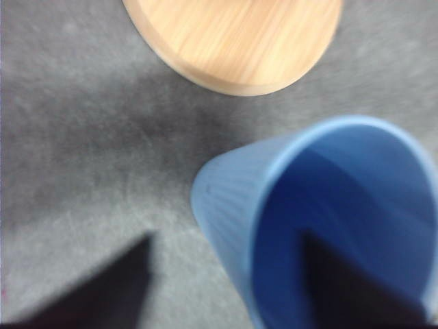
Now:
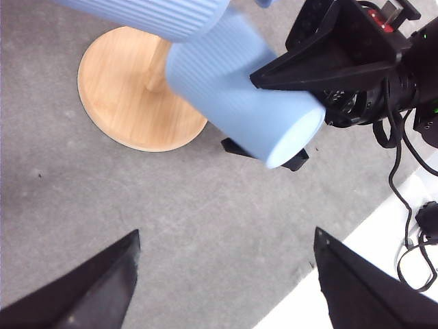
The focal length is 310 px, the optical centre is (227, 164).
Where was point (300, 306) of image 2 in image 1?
out of view
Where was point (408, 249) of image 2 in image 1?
out of view
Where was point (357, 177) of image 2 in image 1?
out of view
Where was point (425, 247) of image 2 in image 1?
out of view
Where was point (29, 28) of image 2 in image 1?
out of view
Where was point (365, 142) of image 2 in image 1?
out of view
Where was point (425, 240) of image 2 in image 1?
out of view
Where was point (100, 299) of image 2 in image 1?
on the gripper
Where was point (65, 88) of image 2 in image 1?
out of view
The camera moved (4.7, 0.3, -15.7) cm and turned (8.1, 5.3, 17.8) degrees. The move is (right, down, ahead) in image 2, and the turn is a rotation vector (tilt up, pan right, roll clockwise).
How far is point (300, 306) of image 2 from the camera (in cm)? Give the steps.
Same point in image 1: out of view, so can't triangulate
Estimated depth ≈ 38.7 cm
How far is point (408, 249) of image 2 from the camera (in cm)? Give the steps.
Same point in image 1: out of view, so can't triangulate
Estimated depth ≈ 48.1 cm
